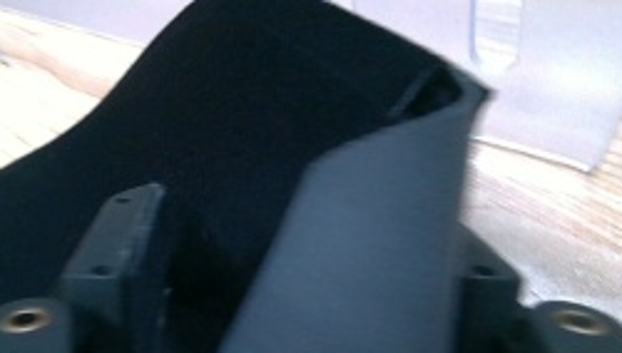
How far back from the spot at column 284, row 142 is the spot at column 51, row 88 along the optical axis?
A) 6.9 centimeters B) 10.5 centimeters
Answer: A
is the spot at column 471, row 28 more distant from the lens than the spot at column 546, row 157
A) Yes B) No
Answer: B
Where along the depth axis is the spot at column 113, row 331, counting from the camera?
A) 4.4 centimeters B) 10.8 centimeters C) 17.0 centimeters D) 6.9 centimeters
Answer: D
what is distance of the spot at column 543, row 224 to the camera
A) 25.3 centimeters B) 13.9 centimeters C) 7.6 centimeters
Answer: B
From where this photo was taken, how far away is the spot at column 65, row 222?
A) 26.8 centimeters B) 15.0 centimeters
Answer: B
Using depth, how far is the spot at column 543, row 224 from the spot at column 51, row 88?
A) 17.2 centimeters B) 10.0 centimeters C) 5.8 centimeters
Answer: A
